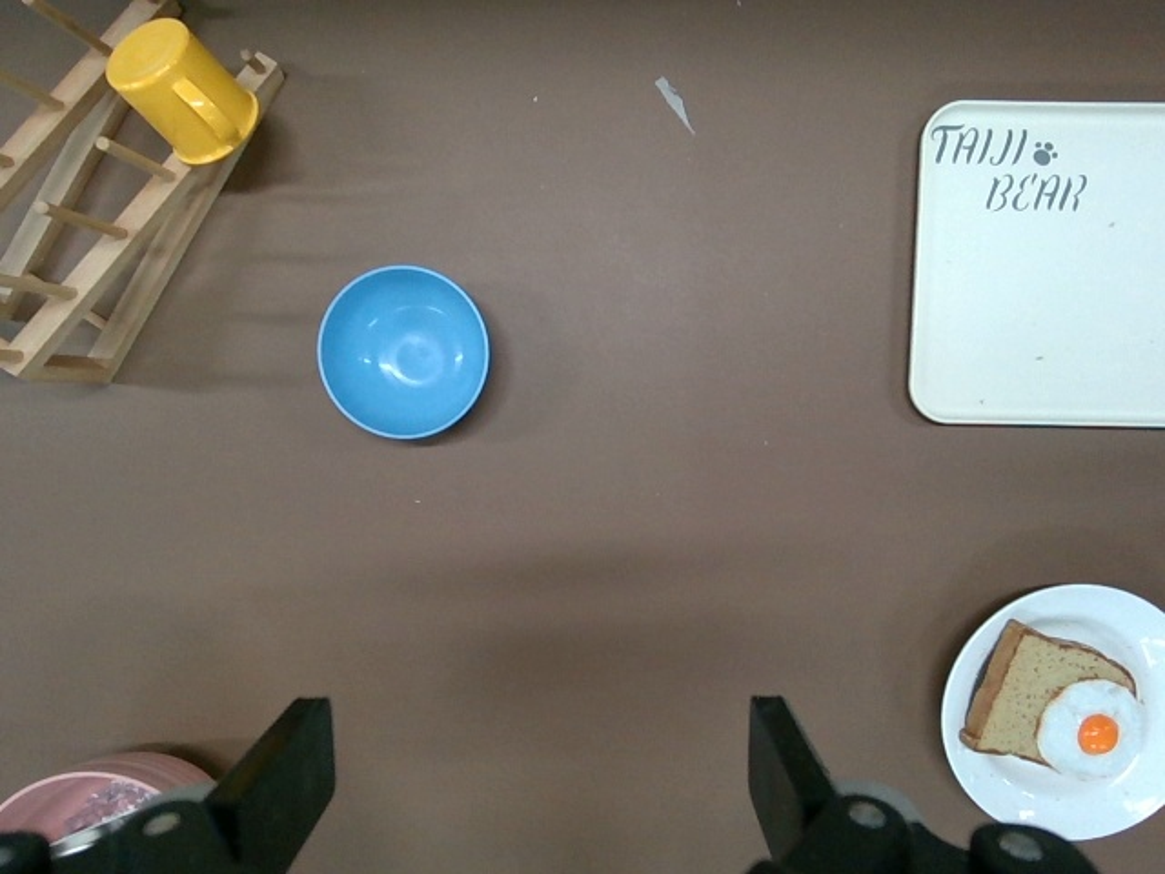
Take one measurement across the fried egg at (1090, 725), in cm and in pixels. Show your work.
Physical size ~ 8.3 cm
Opposite edges: (1090, 680), (1090, 778)
Size in the image = 778 - 680 = 98 px
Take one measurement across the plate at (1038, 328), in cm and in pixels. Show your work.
Physical size ~ 26.5 cm
Opposite edges: (1037, 102), (1037, 423)
Size in the image = 423 - 102 = 321 px
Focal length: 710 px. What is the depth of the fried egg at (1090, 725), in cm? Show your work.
Depth = focal length * physical size / size in the image = 710 * 8.3 / 98 = 60.1 cm
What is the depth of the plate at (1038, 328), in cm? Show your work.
Depth = focal length * physical size / size in the image = 710 * 26.5 / 321 = 58.6 cm
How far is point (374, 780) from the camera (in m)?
0.624
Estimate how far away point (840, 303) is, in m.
0.592
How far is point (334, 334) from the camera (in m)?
0.559
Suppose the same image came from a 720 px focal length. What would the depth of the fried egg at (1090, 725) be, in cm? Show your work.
Depth = focal length * physical size / size in the image = 720 * 8.3 / 98 = 61.0 cm
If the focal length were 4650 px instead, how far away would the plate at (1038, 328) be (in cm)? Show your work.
Depth = focal length * physical size / size in the image = 4650 * 26.5 / 321 = 383.9 cm
